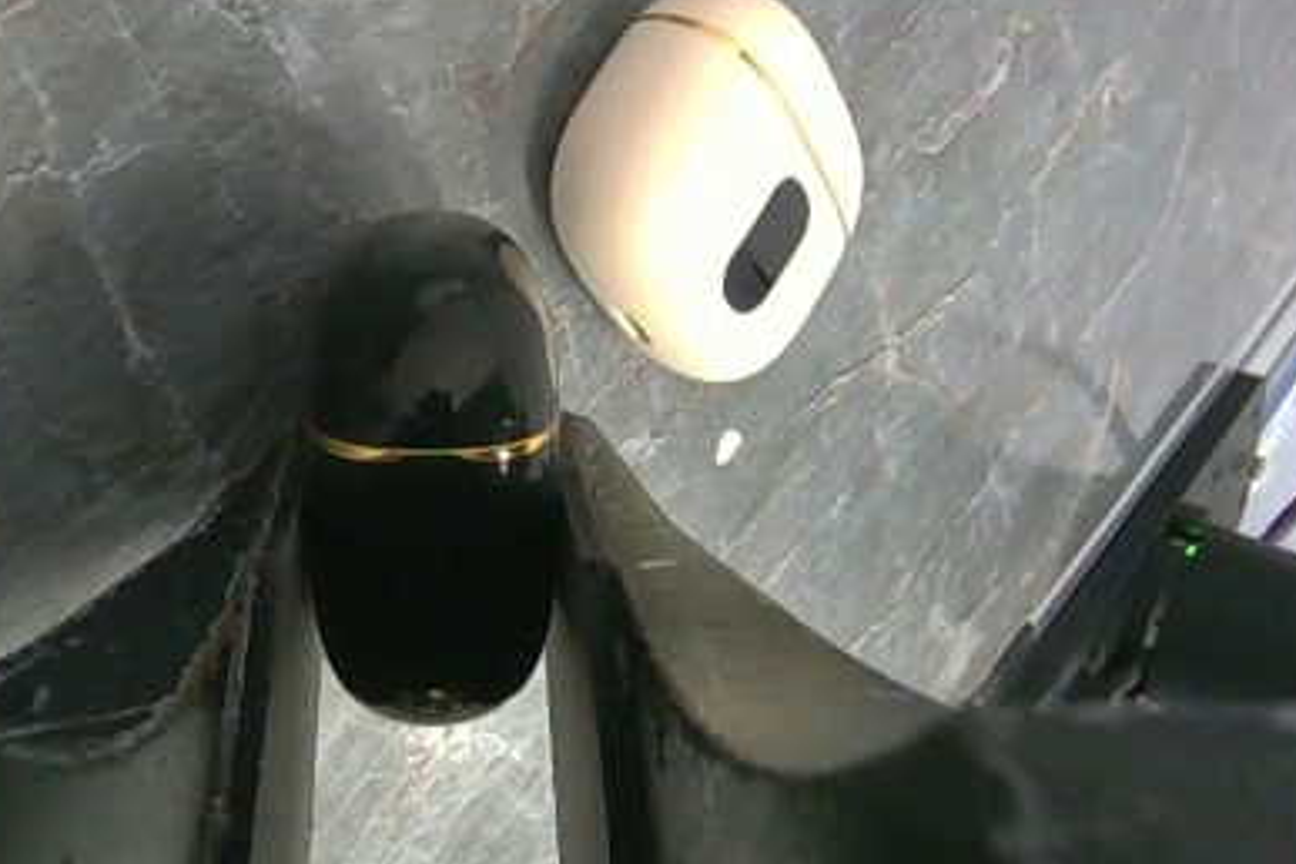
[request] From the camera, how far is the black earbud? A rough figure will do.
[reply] ~11 cm.
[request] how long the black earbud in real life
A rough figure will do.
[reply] ~5 cm.
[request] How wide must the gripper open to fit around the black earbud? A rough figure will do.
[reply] ~2 cm.
